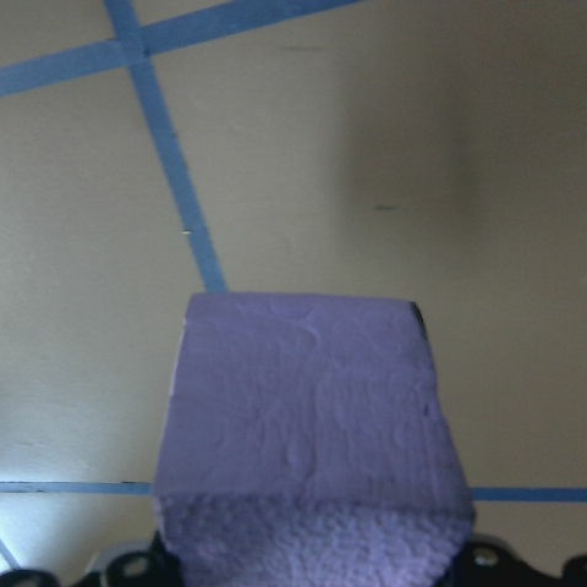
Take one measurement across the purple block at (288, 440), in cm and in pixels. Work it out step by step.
Physical size ≈ 5.4 cm
Opposite edges: (163, 440), (450, 440)
Size in pixels = 450 − 163 = 287 px
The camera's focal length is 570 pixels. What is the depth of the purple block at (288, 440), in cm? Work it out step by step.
Distance from the camera = focal length × physical size ÷ size in pixels = 570 × 5.4 ÷ 287 = 10.7 cm
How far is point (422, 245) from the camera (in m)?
0.217
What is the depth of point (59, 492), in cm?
36.6
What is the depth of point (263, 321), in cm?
13.0
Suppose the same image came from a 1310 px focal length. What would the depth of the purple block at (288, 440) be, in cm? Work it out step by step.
Distance from the camera = focal length × physical size ÷ size in pixels = 1310 × 5.4 ÷ 287 = 24.6 cm
